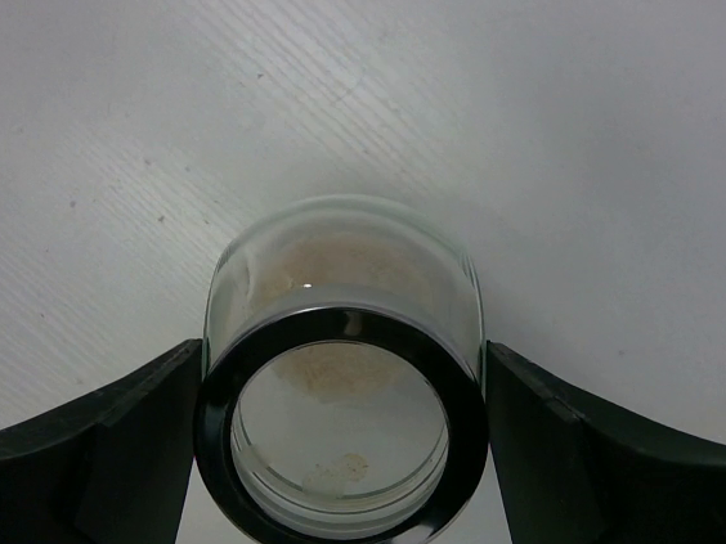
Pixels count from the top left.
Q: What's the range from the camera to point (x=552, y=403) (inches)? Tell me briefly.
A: Looks like 3.8 in.
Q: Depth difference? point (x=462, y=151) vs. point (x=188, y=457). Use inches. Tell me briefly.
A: by 3.5 in
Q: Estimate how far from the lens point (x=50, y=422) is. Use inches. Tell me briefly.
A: Approximately 3.3 in.
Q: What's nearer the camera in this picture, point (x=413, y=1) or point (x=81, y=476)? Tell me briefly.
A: Point (x=81, y=476), by the look of it.
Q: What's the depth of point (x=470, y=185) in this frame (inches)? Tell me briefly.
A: Roughly 8.6 in.
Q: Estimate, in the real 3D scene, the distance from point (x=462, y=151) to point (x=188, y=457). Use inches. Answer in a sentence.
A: It comes to 6.2 in.
